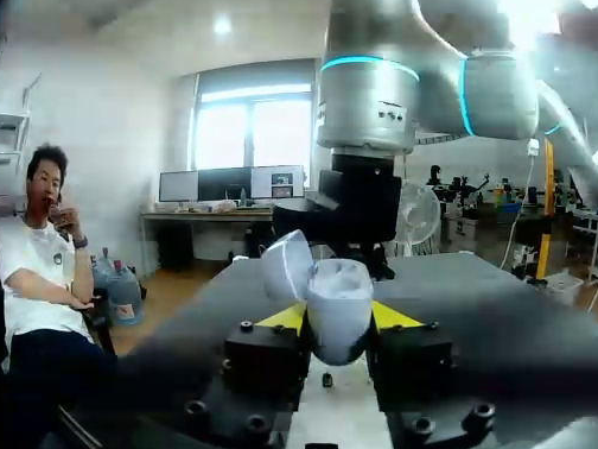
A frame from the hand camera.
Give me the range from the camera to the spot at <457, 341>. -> That's 249 mm.
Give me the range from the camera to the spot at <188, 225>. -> That's 2891 mm.
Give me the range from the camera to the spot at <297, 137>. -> That's 2799 mm.
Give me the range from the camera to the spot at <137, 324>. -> That's 1463 mm.
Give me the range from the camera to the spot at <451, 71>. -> That's 163 mm.
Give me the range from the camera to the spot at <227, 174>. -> That's 2540 mm.
